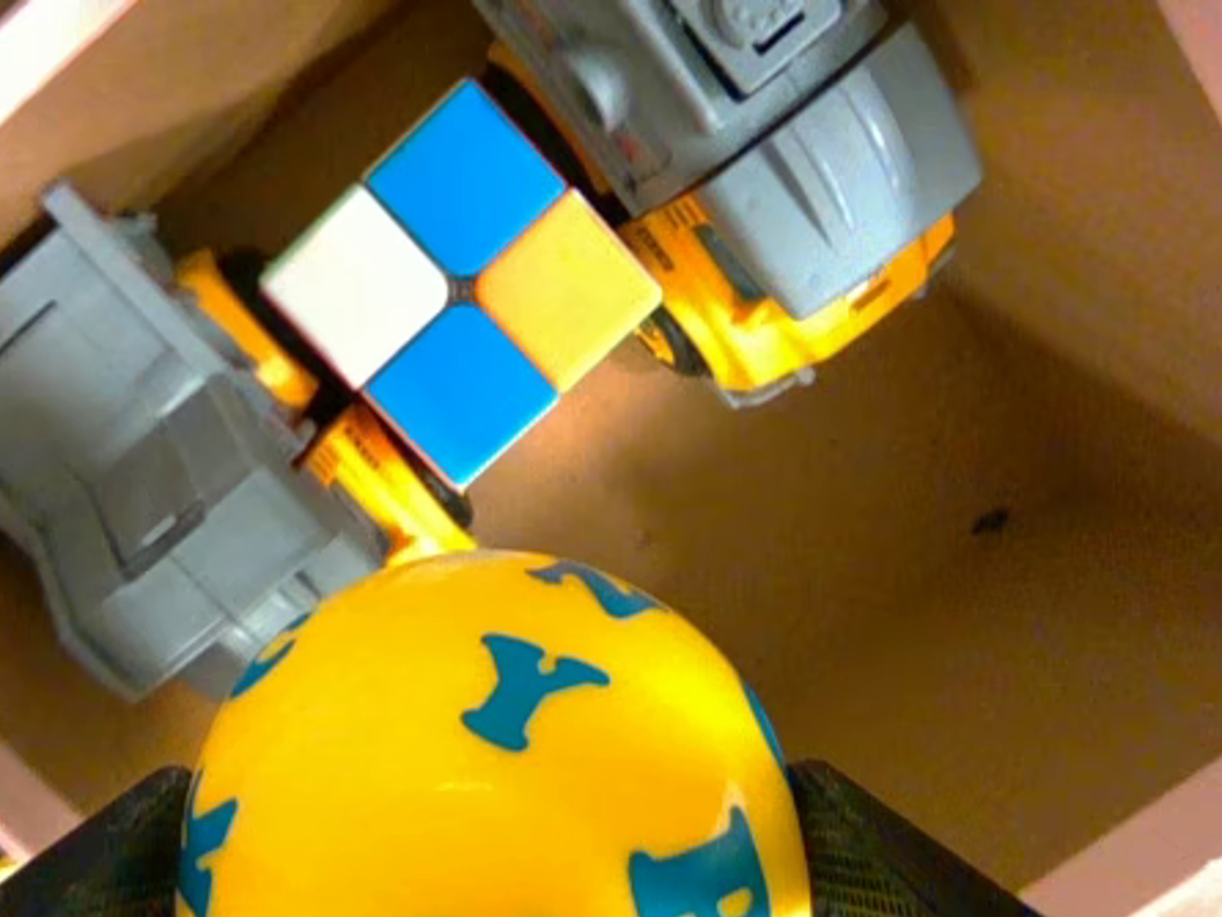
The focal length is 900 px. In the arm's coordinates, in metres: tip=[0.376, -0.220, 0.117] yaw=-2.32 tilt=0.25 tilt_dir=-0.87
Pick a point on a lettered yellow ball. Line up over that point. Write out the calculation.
Lettered yellow ball: pixel (492, 814)
Spot straight below the gripper: (489, 812)
Offset right in the picture ≈ 0.000 m
Offset up in the picture ≈ 0.012 m
Picture right, in the arm's axes = (cos(yaw), sin(yaw)) = (cos(-2.32), sin(-2.32)) = (-0.681, -0.732)
Picture up, in the arm's axes = (-sin(yaw), cos(yaw)) = (0.732, -0.681)
Move = offset right × picture right + offset up × picture up = 0.000 × (-0.681, -0.732) + 0.012 × (0.732, -0.681) = (0.009, -0.008) m
Target = tip + move = (0.376, -0.220) + (0.009, -0.008) = (0.385, -0.228) m
Distance to move = √(0.009² + (-0.008)²) = 0.012 m
Lined up already (within 0.02 m)? 0.012 < 0.02, so yes
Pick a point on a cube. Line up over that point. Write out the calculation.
Cube: pixel (457, 393)
Spot straight below the gripper: (489, 812)
Offset right in the picture ≈ -0.004 m
Offset up in the picture ≈ 0.038 m
Picture right, in the arm's axes = (cos(yaw), sin(yaw)) = (cos(-2.32), sin(-2.32)) = (-0.681, -0.732)
Picture up, in the arm's axes = (-sin(yaw), cos(yaw)) = (0.732, -0.681)
Move = offset right × picture right + offset up × picture up = -0.004 × (-0.681, -0.732) + 0.038 × (0.732, -0.681) = (0.031, -0.023) m
Target = tip + move = (0.376, -0.220) + (0.031, -0.023) = (0.407, -0.243) m
Distance to move = √(0.031² + (-0.023)²) = 0.039 m
Lined up already (within 0.02 m)? 0.039 ≥ 0.02, so no
